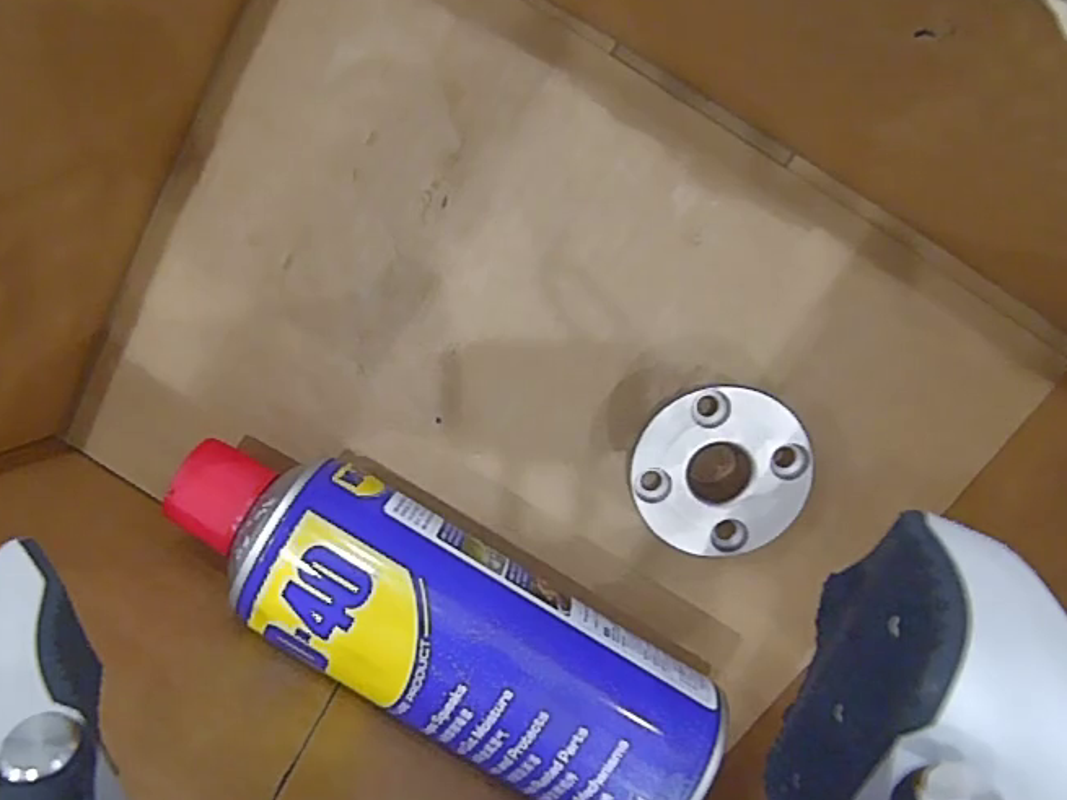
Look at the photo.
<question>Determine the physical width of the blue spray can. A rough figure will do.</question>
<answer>61 mm</answer>
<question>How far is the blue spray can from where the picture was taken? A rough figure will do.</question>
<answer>234 mm</answer>
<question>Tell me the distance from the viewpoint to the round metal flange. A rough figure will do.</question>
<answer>247 mm</answer>
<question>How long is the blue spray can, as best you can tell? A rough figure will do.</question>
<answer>193 mm</answer>
